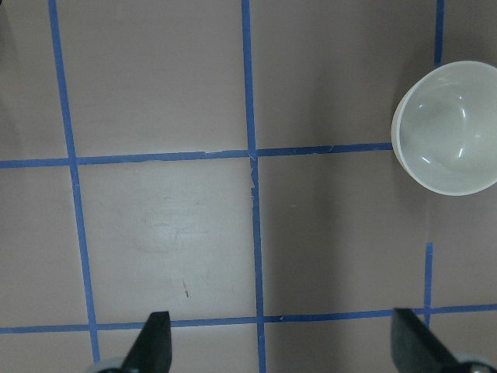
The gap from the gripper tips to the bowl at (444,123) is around 414 mm.
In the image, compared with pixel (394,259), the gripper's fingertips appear lower.
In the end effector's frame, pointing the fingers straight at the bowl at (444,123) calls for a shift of 237 mm to the right and 105 mm up.
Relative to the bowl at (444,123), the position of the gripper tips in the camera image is lower.
